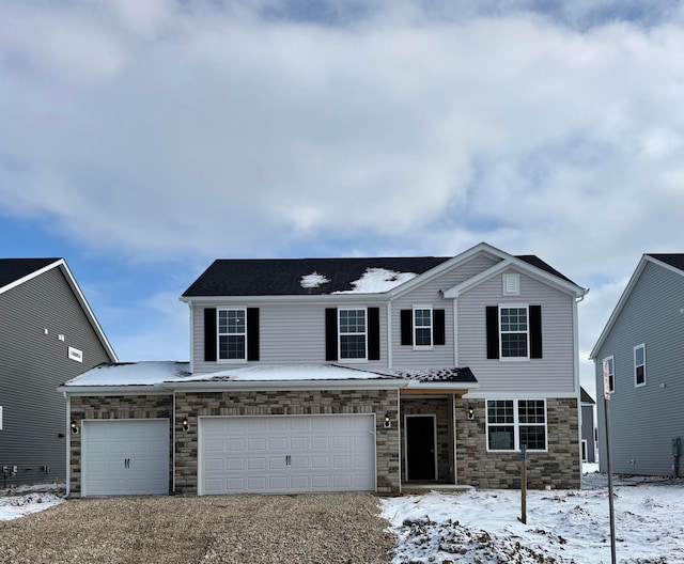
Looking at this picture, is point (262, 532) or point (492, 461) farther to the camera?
point (492, 461)

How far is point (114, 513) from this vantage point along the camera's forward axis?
1727 centimetres

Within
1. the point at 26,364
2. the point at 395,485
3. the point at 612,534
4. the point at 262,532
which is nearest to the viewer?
the point at 612,534

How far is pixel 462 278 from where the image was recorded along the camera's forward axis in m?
24.3

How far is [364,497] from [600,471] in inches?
680

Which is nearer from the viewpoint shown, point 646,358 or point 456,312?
point 456,312

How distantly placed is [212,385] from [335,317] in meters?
4.20

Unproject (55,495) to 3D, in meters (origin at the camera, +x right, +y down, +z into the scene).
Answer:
(-7.44, 5.53, 22.56)

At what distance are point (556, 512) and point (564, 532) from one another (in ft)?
6.72

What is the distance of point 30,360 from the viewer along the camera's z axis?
28484 mm

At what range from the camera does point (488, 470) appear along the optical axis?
909 inches

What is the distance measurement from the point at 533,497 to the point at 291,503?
558cm

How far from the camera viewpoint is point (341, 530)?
48.3 ft

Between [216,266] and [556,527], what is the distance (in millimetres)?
14915

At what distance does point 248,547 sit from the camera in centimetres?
1318

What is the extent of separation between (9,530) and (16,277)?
45.4ft

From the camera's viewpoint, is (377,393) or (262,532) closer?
(262,532)

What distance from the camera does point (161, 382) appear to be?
71.9 ft

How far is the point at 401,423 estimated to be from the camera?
24.5 meters

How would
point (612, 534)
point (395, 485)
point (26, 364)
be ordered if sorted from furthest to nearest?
point (26, 364) > point (395, 485) > point (612, 534)

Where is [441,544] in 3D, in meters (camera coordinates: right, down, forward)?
(1.43, 3.76, 12.48)

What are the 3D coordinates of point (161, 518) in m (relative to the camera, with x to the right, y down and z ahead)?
(-3.36, 4.42, 16.25)

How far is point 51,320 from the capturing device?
98.5ft
